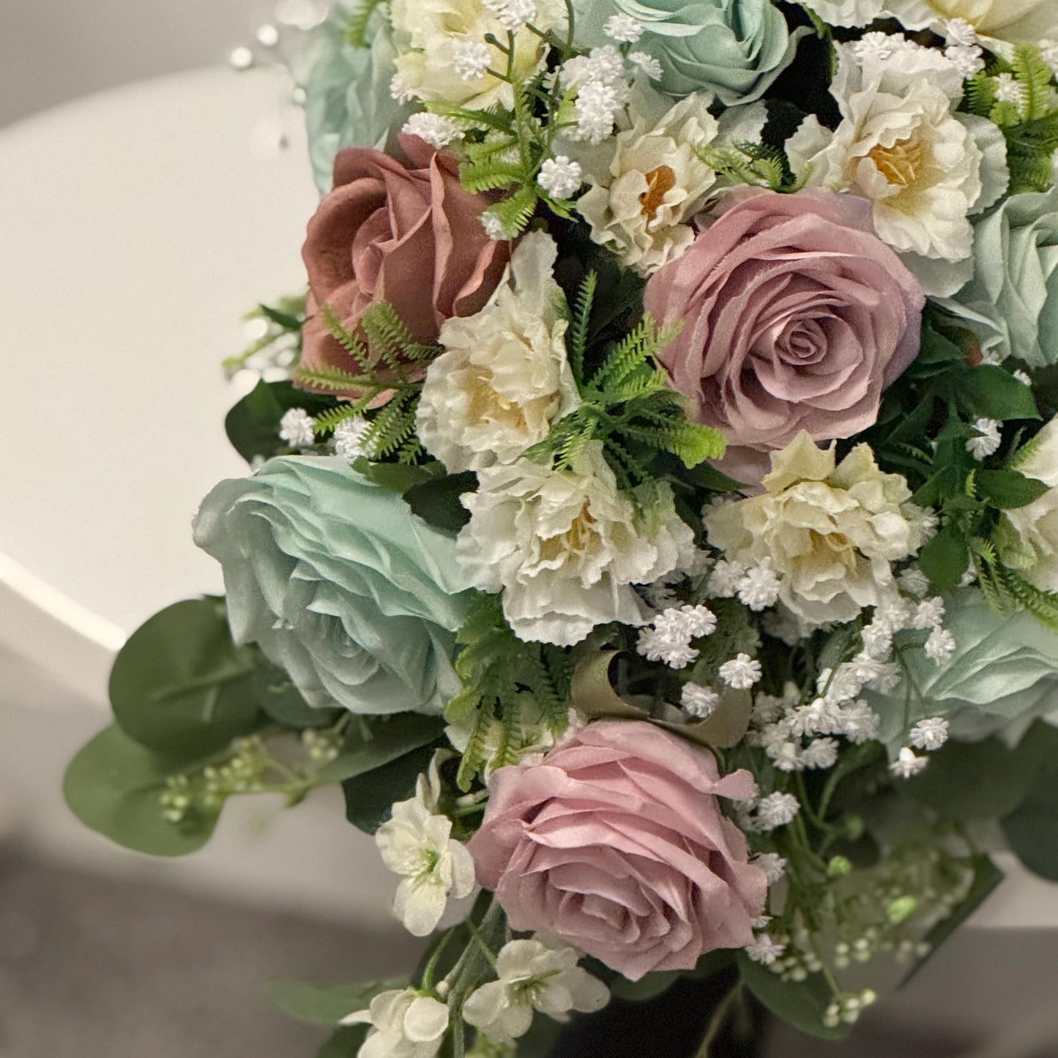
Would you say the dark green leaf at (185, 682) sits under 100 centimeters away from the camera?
Yes
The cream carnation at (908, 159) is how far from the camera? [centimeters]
46.6 centimeters
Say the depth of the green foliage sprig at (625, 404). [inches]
18.1 inches
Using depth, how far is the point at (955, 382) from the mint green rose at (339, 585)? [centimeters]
17.7 centimeters
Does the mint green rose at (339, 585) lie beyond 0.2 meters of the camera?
Yes
